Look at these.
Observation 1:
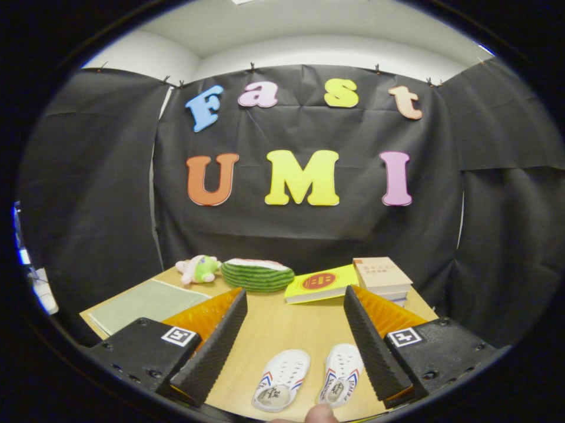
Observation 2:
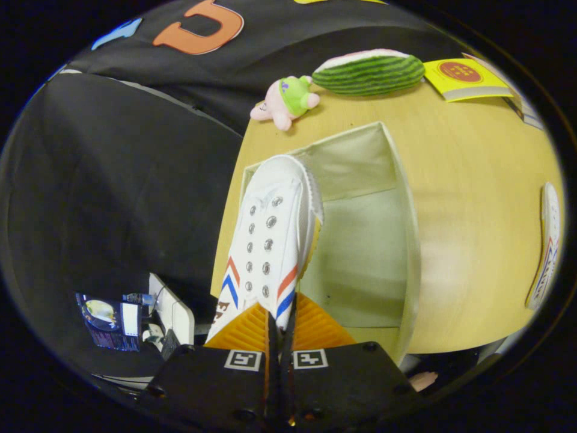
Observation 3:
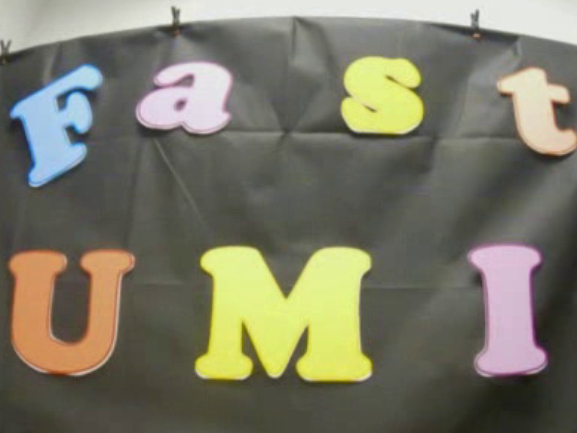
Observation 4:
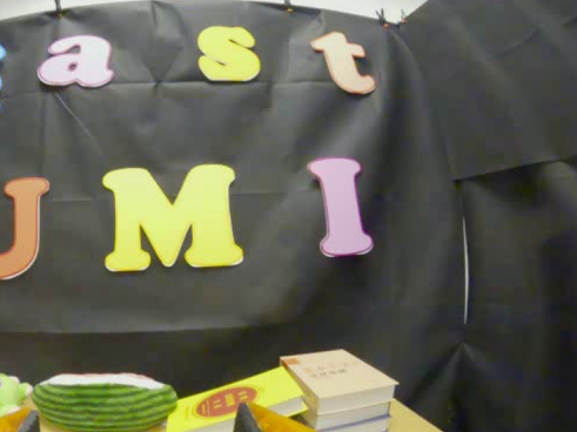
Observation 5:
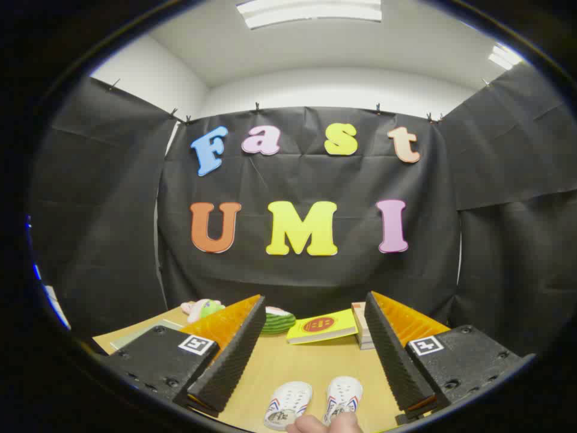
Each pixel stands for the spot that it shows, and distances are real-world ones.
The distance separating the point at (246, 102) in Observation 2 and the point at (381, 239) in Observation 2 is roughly 77 centimetres.
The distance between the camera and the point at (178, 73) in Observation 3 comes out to 111 centimetres.
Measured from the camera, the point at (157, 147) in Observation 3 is 105 centimetres away.
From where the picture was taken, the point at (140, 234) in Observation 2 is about 76 centimetres away.
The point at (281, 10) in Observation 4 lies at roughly 112 centimetres from the camera.
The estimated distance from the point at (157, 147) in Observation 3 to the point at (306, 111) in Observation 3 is 34 centimetres.
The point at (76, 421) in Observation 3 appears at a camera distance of 84 centimetres.
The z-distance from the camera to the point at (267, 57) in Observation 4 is 107 centimetres.
